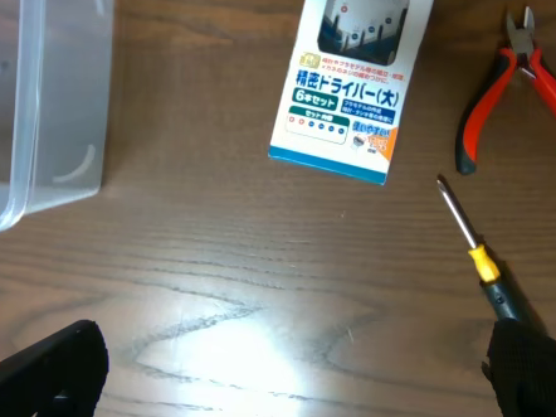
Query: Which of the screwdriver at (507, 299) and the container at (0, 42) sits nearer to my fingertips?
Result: screwdriver
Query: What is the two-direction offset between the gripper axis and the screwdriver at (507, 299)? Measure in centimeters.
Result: 14.1 right, 9.5 down
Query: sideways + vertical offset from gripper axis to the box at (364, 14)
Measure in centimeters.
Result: 4.4 right, 7.3 up
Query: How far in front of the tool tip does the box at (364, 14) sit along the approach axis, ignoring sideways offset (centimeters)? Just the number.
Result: 19.9
